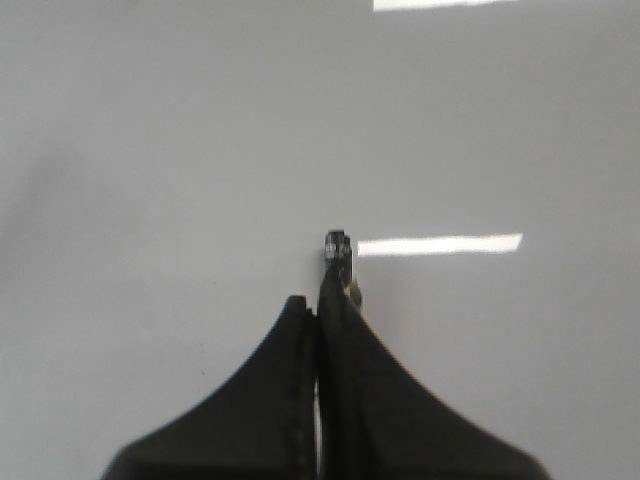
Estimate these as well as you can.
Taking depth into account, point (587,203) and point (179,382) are 14 inches apart.
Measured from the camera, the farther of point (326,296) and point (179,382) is point (179,382).
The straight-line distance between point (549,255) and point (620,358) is 4 inches.
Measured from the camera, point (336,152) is 16 inches away.
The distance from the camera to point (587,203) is 15 inches.
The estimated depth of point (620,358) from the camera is 15 inches.
